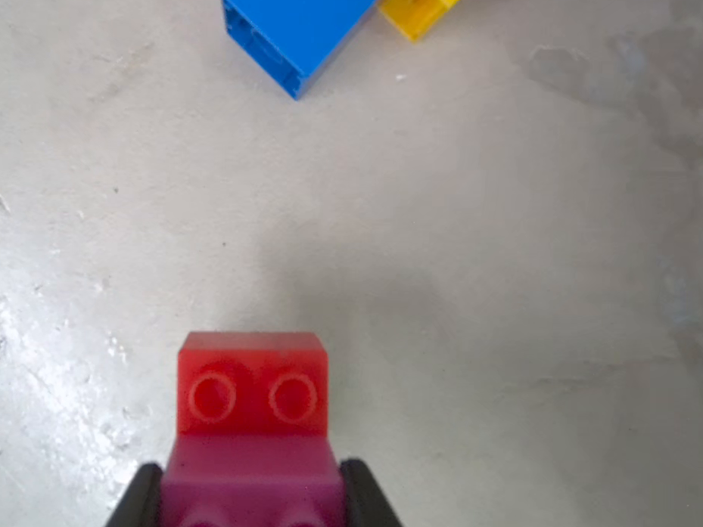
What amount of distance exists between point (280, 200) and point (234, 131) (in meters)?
0.026

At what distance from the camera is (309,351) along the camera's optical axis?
0.334 feet

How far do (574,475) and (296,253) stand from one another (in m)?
0.114

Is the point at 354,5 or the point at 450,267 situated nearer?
the point at 354,5

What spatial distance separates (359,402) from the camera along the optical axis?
0.176 meters

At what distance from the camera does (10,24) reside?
14.1 centimetres

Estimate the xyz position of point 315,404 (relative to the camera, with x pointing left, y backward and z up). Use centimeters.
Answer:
(0.8, -10.1, -2.5)

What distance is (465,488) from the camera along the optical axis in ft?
0.610

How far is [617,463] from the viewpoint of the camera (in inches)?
7.69

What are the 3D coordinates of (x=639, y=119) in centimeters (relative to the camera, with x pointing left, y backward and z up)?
(-9.2, -18.6, 4.5)

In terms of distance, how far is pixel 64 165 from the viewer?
0.490ft

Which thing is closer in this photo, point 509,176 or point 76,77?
point 76,77

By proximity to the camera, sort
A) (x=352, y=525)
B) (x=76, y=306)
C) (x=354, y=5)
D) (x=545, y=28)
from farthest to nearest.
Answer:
(x=545, y=28) → (x=76, y=306) → (x=354, y=5) → (x=352, y=525)

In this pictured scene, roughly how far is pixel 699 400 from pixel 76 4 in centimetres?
23.8

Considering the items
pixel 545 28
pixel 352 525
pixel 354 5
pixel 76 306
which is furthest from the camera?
pixel 545 28

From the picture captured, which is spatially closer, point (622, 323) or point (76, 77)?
point (76, 77)

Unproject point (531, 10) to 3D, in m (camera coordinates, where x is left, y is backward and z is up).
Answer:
(-0.057, -0.175, 0.078)

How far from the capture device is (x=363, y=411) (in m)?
0.177

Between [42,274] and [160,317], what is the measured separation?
0.132 ft

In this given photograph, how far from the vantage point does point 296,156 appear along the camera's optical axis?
0.164 m

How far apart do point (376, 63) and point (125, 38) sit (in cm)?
8.2

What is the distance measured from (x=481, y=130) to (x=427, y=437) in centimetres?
9.6

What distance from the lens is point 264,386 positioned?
0.328 feet
